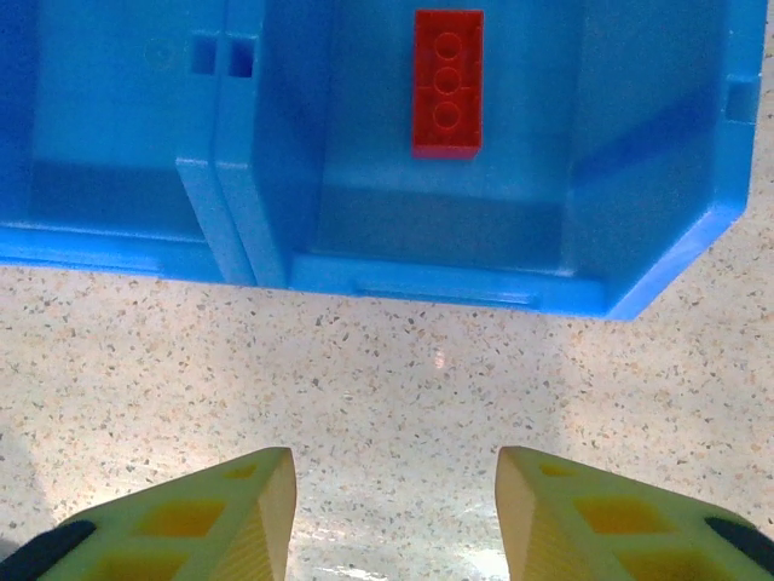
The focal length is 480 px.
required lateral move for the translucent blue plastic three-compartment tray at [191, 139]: Left.
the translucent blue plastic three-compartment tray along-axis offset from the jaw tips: 7.1 cm.
